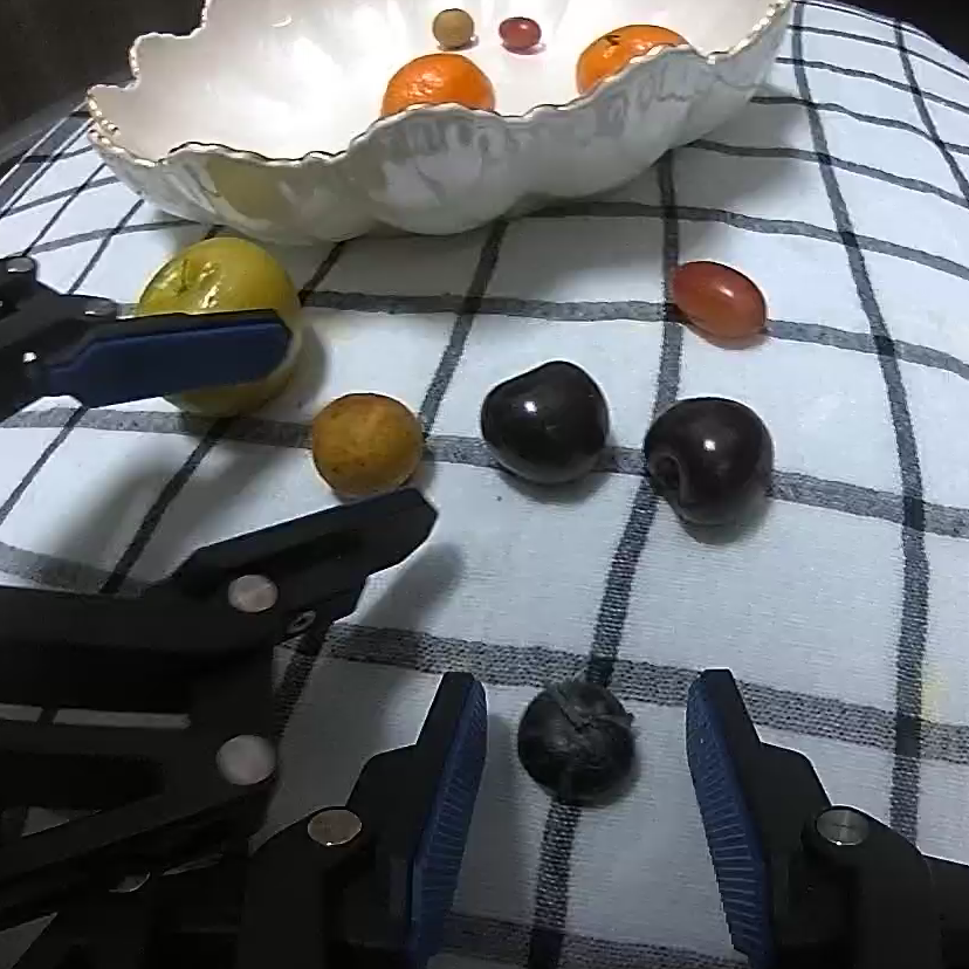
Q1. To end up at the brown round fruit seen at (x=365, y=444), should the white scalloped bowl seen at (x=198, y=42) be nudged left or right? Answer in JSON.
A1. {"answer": "right"}

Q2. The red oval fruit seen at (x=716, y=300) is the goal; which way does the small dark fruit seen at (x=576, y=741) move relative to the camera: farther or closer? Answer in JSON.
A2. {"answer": "farther"}

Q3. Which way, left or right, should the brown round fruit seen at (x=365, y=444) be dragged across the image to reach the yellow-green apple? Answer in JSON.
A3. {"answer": "left"}

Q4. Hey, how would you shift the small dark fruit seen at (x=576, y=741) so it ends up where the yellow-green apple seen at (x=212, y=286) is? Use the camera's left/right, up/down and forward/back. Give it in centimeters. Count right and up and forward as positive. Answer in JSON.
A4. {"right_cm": -9.1, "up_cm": 9.4, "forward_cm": 3.7}

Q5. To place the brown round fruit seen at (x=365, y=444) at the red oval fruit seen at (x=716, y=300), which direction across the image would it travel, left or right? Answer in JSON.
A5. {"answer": "right"}

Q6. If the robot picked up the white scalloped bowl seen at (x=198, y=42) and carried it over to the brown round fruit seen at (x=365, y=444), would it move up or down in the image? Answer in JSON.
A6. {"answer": "down"}

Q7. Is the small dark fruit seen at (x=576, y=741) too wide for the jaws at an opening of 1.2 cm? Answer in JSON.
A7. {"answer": true}

